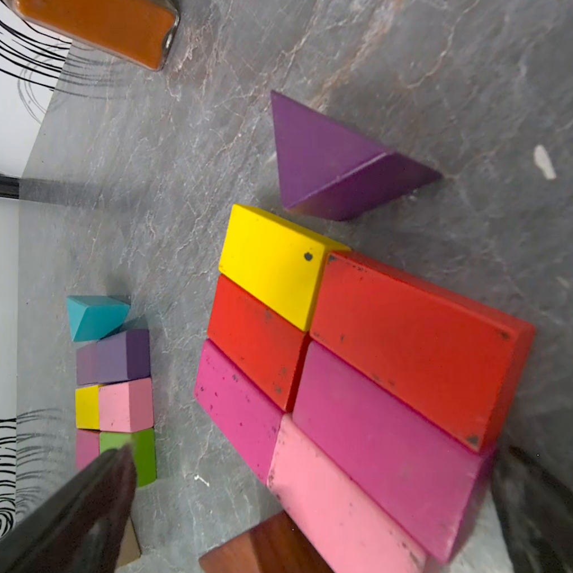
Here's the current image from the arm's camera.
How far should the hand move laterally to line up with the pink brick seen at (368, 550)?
right by 0.6 inches
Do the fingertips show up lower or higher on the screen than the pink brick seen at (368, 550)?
higher
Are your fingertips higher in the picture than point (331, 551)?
yes
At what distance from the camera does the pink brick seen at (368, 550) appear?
4.3 inches
